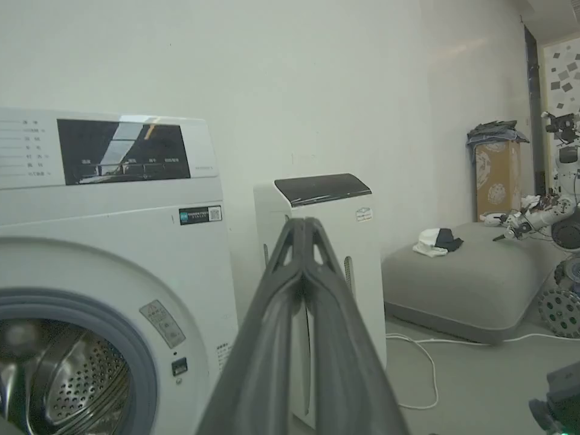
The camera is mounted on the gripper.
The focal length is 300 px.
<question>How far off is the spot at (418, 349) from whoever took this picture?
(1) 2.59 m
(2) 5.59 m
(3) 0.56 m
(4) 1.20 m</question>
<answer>(4)</answer>
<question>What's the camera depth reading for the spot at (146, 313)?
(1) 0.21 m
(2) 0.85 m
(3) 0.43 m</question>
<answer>(3)</answer>
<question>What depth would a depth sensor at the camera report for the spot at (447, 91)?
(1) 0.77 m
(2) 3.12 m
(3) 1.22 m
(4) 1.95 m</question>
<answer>(4)</answer>
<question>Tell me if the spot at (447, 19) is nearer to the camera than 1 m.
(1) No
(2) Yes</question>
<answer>(1)</answer>
